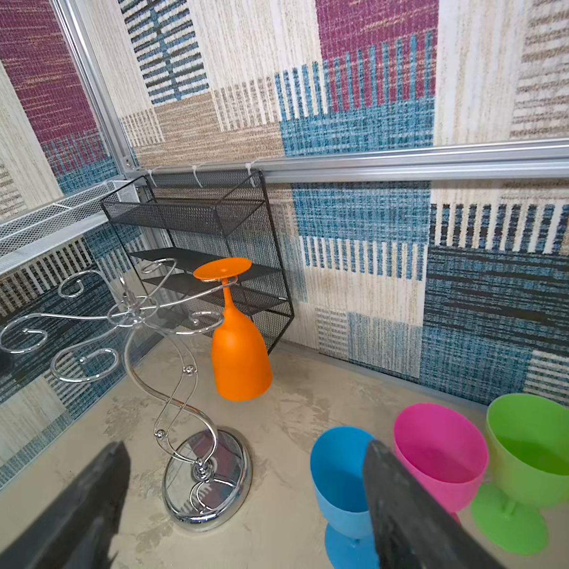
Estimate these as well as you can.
| the pink bowl at pixel 440,443 horizontal offset from tool tip | 8.9 in to the right |
| the pink bowl at pixel 440,443 forward distance from tips along the tool axis | 7.2 in |
